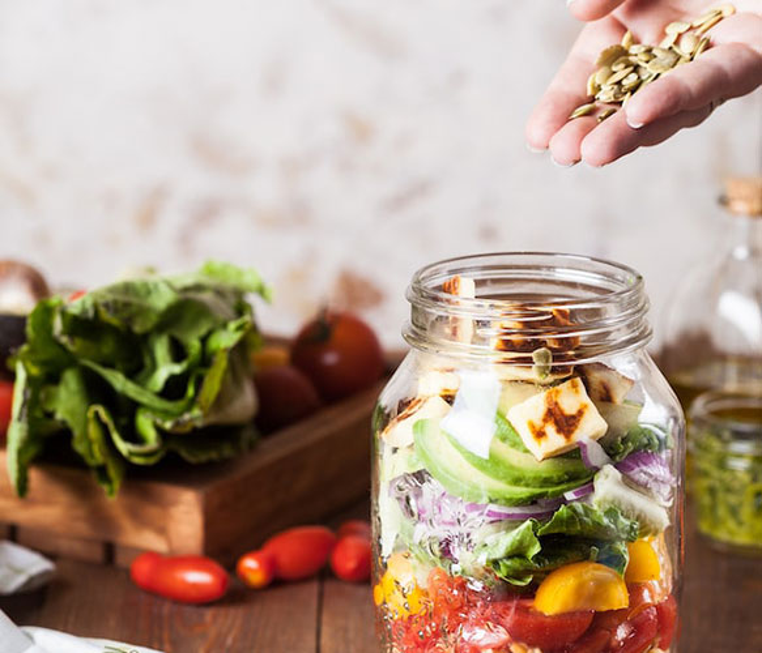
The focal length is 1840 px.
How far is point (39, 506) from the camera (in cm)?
78.3
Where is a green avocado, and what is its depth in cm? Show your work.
Pixel: (492, 472)
Opposite edges: (416, 449), (578, 486)
Span in pixels = sqrt((578 - 416)^2 + (486 - 449)^2) = 166 px
Real span ≈ 5.1 cm
Distance from the camera = focal length * real span / span in pixels = 1840 * 5.1 / 166 = 56.5 cm
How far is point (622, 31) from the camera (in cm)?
68.5
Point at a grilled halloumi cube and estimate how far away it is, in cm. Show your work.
Pixel: (557, 419)
Opposite edges: (516, 430), (596, 409)
Span in pixels = sqrt((596 - 516)^2 + (430 - 409)^2) = 83 px
Real span ≈ 2.5 cm
Distance from the camera = focal length * real span / span in pixels = 1840 * 2.5 / 83 = 55.4 cm
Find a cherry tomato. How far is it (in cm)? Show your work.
Pixel: (181, 577)
Opposite edges: (130, 570), (228, 585)
Span in pixels = sqrt((228 - 130)^2 + (585 - 570)^2) = 99 px
Real span ≈ 3.9 cm
Distance from the camera = focal length * real span / span in pixels = 1840 * 3.9 / 99 = 72.5 cm
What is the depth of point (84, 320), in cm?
74.8
